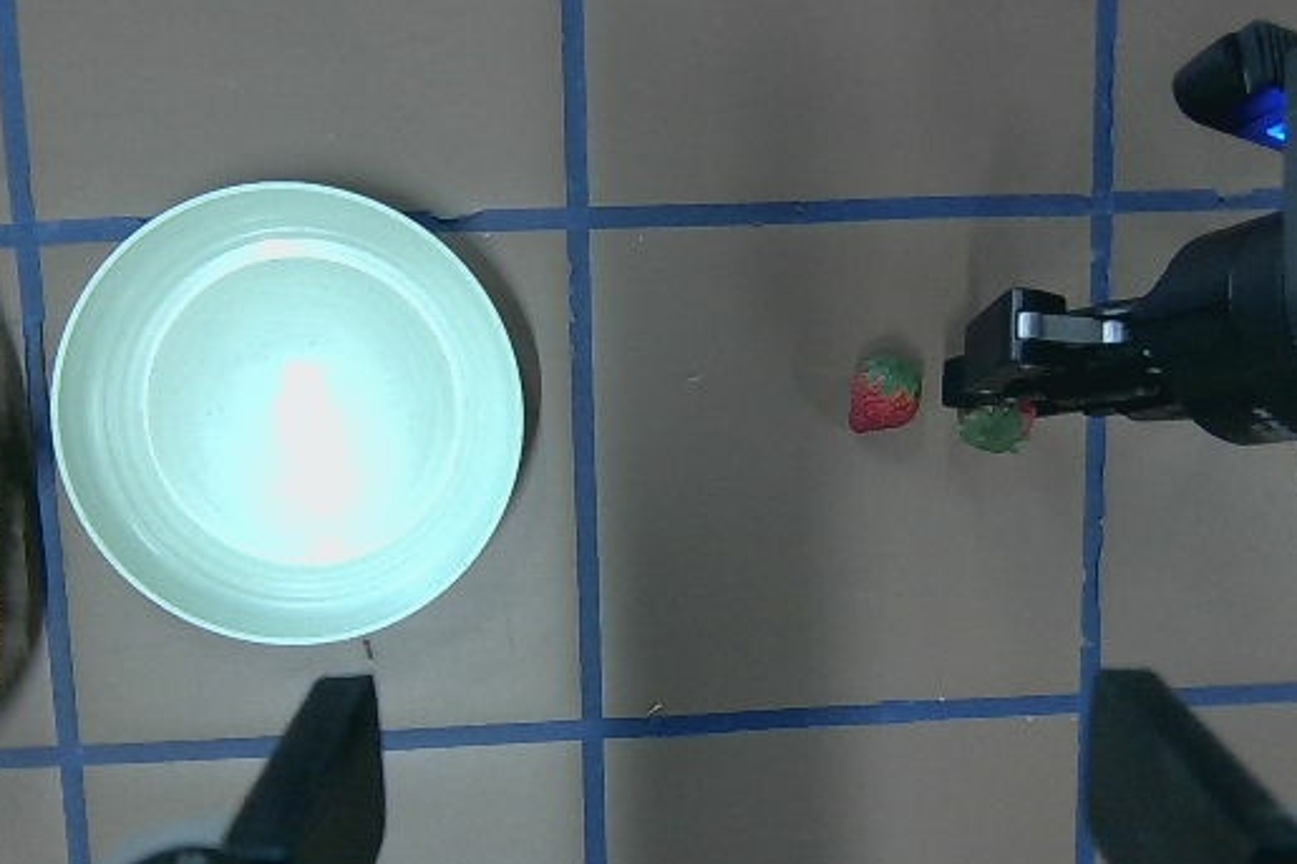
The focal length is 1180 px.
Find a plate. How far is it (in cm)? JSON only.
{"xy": [288, 379], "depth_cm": 51.3}
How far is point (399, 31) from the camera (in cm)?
50.5
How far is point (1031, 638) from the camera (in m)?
0.557
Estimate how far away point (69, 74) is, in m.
0.498
